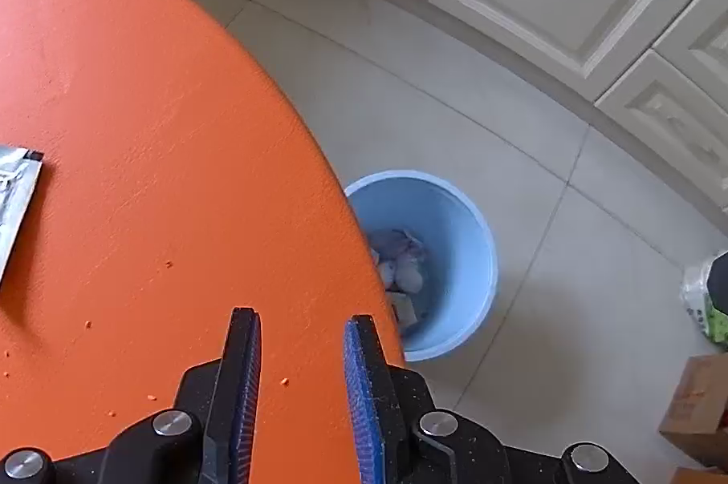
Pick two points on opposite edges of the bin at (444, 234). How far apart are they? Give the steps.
Actual size ≈ 23.2 cm
Edge pixels: (402, 170), (465, 342)
Apparent size = √((465 - 402)² + (342 - 170)²) = 183 px
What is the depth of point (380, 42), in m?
0.980
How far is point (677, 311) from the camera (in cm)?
80.6
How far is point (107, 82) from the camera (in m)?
0.178
